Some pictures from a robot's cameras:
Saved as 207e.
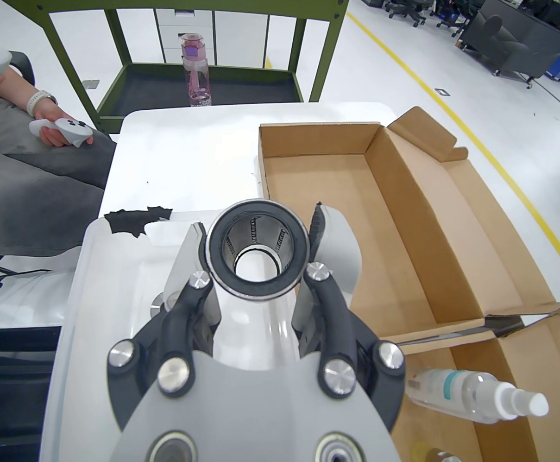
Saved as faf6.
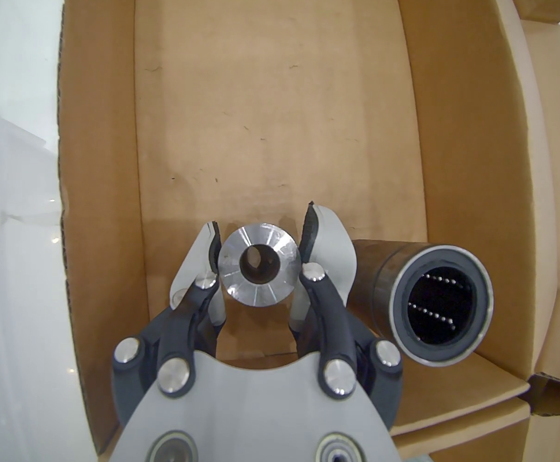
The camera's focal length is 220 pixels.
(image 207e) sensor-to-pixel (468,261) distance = 27.8 centimetres
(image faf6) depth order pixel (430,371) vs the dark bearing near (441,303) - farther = pixel (430,371)
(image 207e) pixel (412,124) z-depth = 38.7 centimetres
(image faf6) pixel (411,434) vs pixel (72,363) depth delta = 2.7 centimetres
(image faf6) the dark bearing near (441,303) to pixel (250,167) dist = 13.1 centimetres
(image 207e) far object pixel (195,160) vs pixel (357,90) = pixel (357,90)
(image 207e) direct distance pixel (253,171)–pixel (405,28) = 393.5 centimetres
